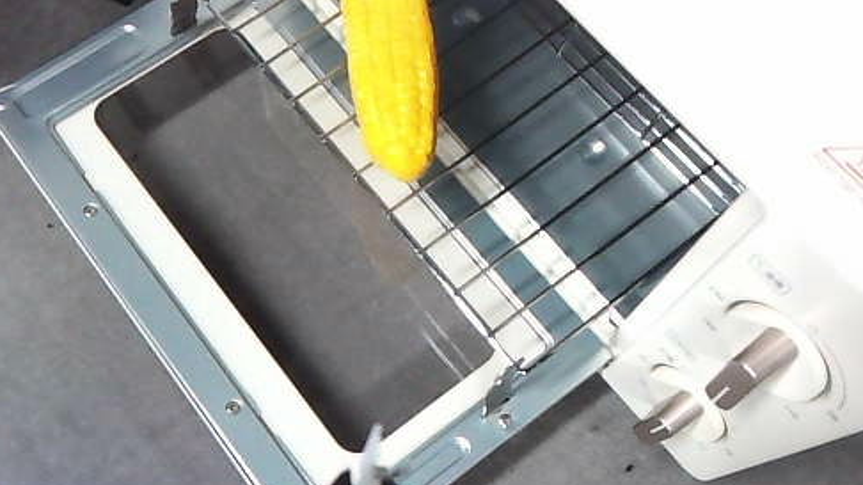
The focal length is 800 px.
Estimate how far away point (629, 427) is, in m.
0.393
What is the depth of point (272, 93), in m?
0.449
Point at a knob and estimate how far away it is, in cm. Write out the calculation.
Pixel: (771, 352)
Edges: (714, 401), (789, 337)
Size in the image = √((789 − 714)² + (401 − 337)²) = 99 px
Real size ≈ 3.0 cm
Distance from the camera = focal length × real size / size in the image = 800 × 3.0 / 99 = 24.2 cm
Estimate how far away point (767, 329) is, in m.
0.239
